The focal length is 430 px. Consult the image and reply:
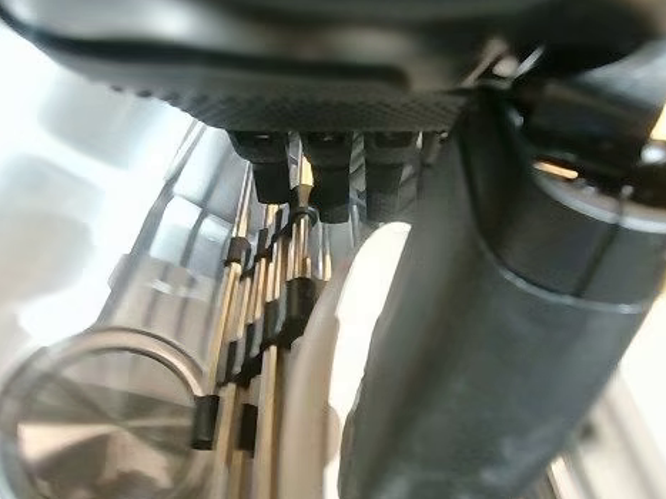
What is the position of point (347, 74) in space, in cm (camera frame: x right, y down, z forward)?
(0.2, -2.2, 5.5)

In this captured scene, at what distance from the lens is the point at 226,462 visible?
0.427ft

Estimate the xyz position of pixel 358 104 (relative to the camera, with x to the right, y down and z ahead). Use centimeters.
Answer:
(0.4, -2.1, 6.5)

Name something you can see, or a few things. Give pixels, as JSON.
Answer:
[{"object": "sink drain", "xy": [100, 438]}, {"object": "rack wires", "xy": [268, 317]}]

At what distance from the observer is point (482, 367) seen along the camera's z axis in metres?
0.056

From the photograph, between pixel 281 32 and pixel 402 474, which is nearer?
pixel 281 32

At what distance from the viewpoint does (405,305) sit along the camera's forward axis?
0.204 feet

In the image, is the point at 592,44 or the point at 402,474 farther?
the point at 402,474

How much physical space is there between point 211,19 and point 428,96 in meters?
0.029

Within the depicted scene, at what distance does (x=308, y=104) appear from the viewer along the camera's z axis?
66mm

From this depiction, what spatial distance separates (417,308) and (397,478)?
3.2 cm

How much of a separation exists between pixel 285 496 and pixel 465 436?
0.227 feet

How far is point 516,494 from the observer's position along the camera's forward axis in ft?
0.222

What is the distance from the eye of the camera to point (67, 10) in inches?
1.98

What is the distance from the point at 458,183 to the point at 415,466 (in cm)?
4.7

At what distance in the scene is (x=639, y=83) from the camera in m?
0.048

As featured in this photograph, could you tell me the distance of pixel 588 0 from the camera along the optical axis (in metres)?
0.044

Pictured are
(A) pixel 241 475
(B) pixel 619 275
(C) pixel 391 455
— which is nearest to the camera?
(B) pixel 619 275
